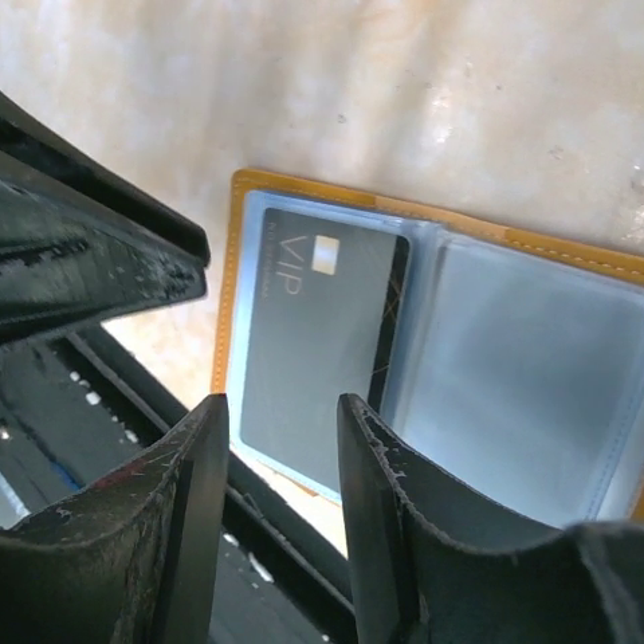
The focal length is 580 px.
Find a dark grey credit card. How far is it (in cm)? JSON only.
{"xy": [332, 264], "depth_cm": 17.7}
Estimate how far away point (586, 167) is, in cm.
13.7
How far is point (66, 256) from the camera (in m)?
0.16
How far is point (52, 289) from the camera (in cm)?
16.2
